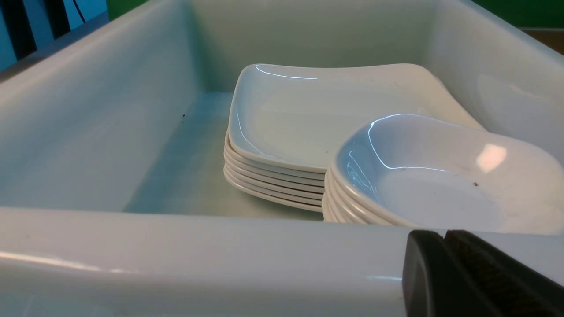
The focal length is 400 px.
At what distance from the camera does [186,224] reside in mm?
147

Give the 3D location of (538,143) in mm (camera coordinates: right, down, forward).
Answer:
(194, -15, 305)

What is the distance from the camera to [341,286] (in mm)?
118

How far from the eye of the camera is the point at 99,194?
346 mm

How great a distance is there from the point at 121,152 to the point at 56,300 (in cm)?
26.0

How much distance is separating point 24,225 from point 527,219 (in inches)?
9.35

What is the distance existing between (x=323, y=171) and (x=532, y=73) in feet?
0.607

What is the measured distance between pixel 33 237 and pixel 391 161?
215 mm

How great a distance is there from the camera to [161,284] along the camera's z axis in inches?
5.01

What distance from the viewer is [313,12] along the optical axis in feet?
1.797

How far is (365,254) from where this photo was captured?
126 mm

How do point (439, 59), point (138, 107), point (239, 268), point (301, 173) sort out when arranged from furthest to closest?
point (439, 59) > point (138, 107) > point (301, 173) > point (239, 268)

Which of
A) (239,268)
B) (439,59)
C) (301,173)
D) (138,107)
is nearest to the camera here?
(239,268)

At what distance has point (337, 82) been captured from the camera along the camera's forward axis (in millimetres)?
491

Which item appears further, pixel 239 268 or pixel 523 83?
pixel 523 83

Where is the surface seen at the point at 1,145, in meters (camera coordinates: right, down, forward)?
(-0.167, -0.011, 0.237)

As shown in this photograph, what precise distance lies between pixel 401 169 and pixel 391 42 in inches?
13.22

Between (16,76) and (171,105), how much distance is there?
0.240 metres

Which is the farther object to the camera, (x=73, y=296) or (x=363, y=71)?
(x=363, y=71)

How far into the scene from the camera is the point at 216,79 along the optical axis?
60.7 centimetres

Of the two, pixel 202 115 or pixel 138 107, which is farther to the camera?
pixel 202 115

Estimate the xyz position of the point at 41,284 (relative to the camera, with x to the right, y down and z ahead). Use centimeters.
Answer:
(-8.1, 4.0, 13.3)

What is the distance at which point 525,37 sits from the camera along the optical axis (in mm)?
360
